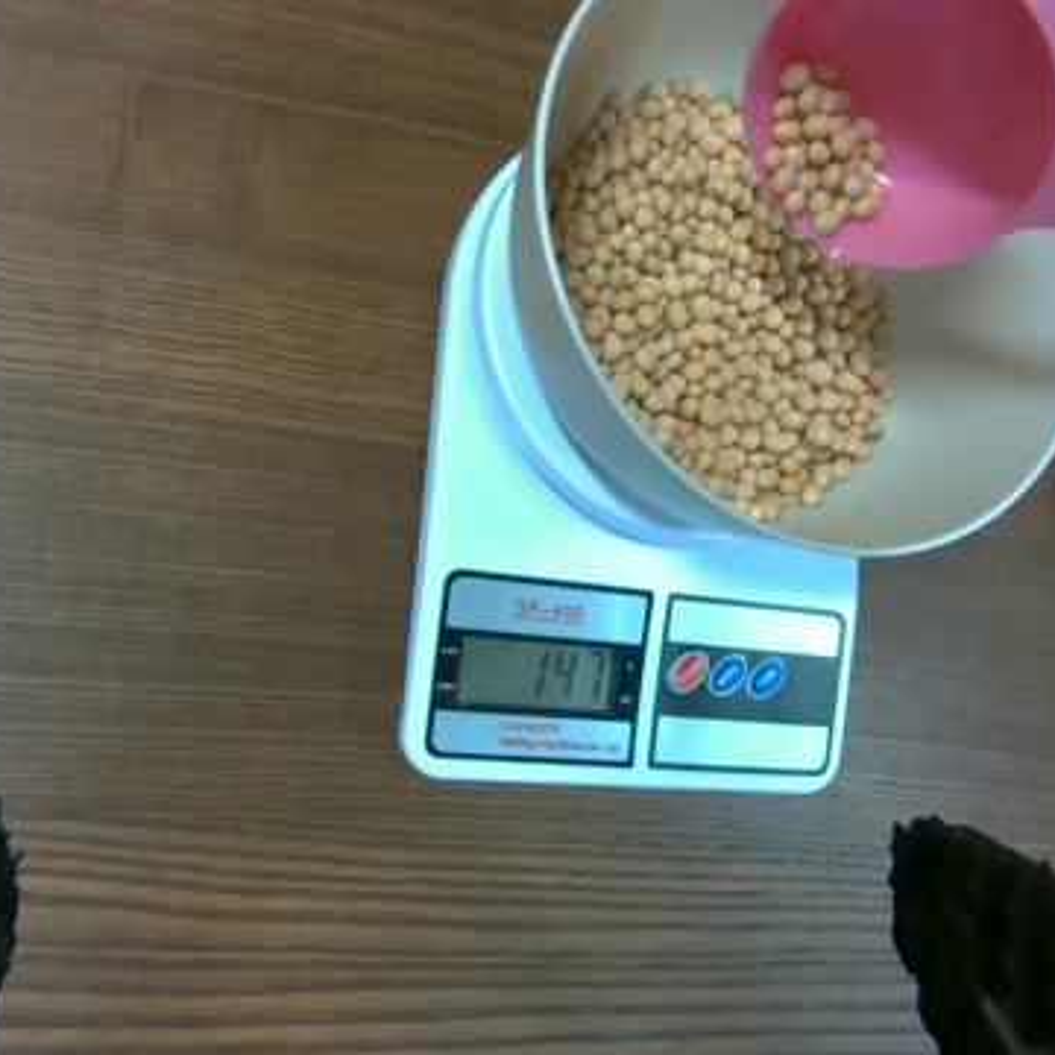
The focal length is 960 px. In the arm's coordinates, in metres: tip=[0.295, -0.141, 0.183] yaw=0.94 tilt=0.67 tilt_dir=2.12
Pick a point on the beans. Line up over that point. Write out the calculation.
Beans: at (710, 294)
Spot straight below the gripper: (281, 738)
Offset right in the image ~ 0.112 m
Offset up in the image ~ 0.130 m
Image right, in the arm's axes = (cos(yaw), sin(yaw)) = (cos(0.94), sin(0.94)) = (0.590, 0.808)
Image up, in the arm's axes = (-sin(yaw), cos(yaw)) = (-0.808, 0.590)
Move = offset right * image right + offset up * image up = 0.112 * (0.590, 0.808) + 0.130 * (-0.808, 0.590) = (-0.039, 0.167) m
Target = tip + move = (0.295, -0.141) + (-0.039, 0.167) = (0.256, 0.026) m
Length of the move = sqrt((-0.039)**2 + 0.167**2) = 0.171 m
Lined up to begin with (within 0.02 m)? 0.171 >= 0.02, so no
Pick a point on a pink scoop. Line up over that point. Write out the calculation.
Pink scoop: at (912, 133)
Spot straight below the gripper: (281, 738)
Offset right in the image ~ 0.130 m
Offset up in the image ~ 0.148 m
Image right, in the arm's axes = (cos(yaw), sin(yaw)) = (cos(0.94), sin(0.94)) = (0.590, 0.808)
Image up, in the arm's axes = (-sin(yaw), cos(yaw)) = (-0.808, 0.590)
Move = offset right * image right + offset up * image up = 0.130 * (0.590, 0.808) + 0.148 * (-0.808, 0.590) = (-0.043, 0.192) m
Target = tip + move = (0.295, -0.141) + (-0.043, 0.192) = (0.252, 0.051) m
Length of the move = sqrt((-0.043)**2 + 0.192**2) = 0.197 m
Lined up to begin with (within 0.02 m)? 0.197 >= 0.02, so no
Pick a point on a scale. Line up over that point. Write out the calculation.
Scale: at (470, 414)
Spot straight below the gripper: (281, 738)
Offset right in the image ~ 0.049 m
Offset up in the image ~ 0.097 m
Image right, in the arm's axes = (cos(yaw), sin(yaw)) = (cos(0.94), sin(0.94)) = (0.590, 0.808)
Image up, in the arm's axes = (-sin(yaw), cos(yaw)) = (-0.808, 0.590)
Move = offset right * image right + offset up * image up = 0.049 * (0.590, 0.808) + 0.097 * (-0.808, 0.590) = (-0.049, 0.097) m
Target = tip + move = (0.295, -0.141) + (-0.049, 0.097) = (0.246, -0.044) m
Length of the move = sqrt((-0.049)**2 + 0.097**2) = 0.109 m
Lined up to begin with (within 0.02 m)? 0.109 >= 0.02, so no
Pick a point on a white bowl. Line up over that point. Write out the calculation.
White bowl: at (1003, 441)
Spot straight below the gripper: (281, 738)
Offset right in the image ~ 0.184 m
Offset up in the image ~ 0.085 m
Image right, in the arm's axes = (cos(yaw), sin(yaw)) = (cos(0.94), sin(0.94)) = (0.590, 0.808)
Image up, in the arm's axes = (-sin(yaw), cos(yaw)) = (-0.808, 0.590)
Move = offset right * image right + offset up * image up = 0.184 * (0.590, 0.808) + 0.085 * (-0.808, 0.590) = (0.040, 0.199) m
Target = tip + move = (0.295, -0.141) + (0.040, 0.199) = (0.335, 0.058) m
Length of the move = sqrt(0.040**2 + 0.199**2) = 0.203 m
Lined up to begin with (within 0.02 m)? 0.203 >= 0.02, so no
